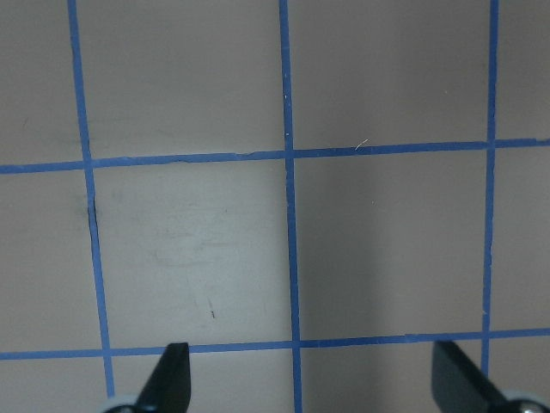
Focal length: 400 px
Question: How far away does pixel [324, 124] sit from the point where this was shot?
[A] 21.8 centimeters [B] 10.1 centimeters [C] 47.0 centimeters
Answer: C

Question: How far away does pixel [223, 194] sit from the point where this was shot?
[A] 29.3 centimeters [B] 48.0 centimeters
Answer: B

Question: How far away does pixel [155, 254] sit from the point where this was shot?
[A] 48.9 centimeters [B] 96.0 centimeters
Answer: A

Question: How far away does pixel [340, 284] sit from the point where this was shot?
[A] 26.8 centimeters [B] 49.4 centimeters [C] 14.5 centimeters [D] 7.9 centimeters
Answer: B

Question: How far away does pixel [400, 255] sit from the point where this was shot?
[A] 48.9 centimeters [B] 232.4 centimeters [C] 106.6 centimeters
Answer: A

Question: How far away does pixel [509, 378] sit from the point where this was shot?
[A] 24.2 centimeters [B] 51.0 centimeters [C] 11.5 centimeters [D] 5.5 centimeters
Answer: B

